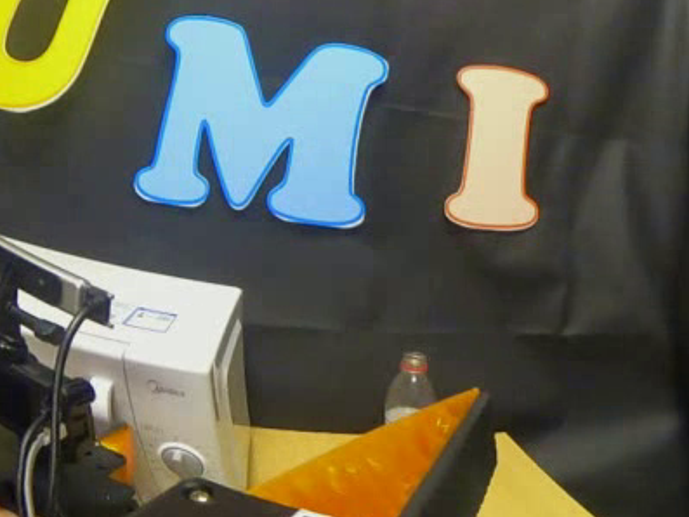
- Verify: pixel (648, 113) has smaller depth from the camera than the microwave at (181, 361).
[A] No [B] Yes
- [A]
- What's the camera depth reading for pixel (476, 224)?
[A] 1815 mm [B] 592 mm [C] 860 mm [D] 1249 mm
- [C]
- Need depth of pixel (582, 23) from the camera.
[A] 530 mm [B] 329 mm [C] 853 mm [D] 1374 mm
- [C]
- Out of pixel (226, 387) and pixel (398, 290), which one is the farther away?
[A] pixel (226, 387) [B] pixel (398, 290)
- [B]
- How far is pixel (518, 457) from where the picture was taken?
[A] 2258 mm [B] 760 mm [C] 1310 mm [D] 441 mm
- [B]
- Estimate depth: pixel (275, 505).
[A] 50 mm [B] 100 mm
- [B]
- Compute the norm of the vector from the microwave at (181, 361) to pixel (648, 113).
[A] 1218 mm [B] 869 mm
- [B]
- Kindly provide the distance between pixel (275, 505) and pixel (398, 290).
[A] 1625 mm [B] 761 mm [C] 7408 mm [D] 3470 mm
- [B]
